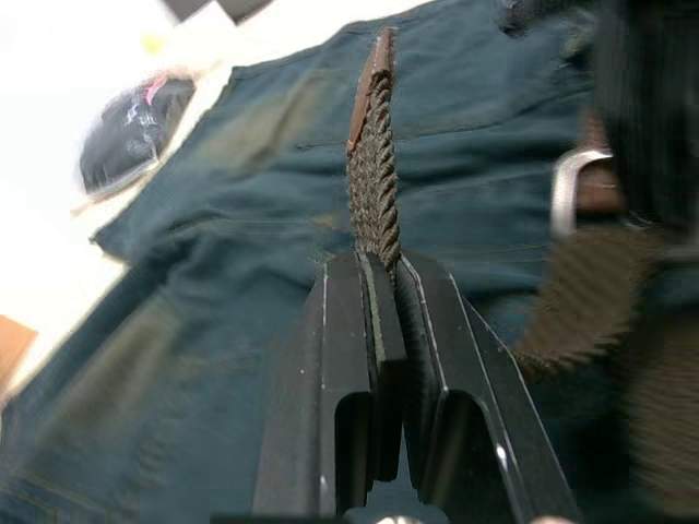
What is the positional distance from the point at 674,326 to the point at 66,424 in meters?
0.288

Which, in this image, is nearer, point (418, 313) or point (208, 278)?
point (418, 313)

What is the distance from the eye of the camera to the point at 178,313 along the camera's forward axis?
0.272 metres

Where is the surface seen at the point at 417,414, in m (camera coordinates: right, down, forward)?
(0.010, 0.023, 0.064)

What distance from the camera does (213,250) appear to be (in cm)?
28.4

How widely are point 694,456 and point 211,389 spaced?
0.201 meters

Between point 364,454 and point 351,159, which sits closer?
point 364,454

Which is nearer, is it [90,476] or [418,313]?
[418,313]

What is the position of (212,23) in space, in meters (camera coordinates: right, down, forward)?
(-0.231, -0.403, 0.713)

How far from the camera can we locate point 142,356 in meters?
0.258

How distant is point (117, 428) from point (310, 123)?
0.262m

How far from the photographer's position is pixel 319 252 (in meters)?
0.242

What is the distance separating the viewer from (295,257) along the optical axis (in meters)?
0.251

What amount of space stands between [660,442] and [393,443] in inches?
3.26

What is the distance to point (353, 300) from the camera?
70mm

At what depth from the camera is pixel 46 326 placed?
0.429 meters

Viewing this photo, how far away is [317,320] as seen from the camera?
0.221 feet

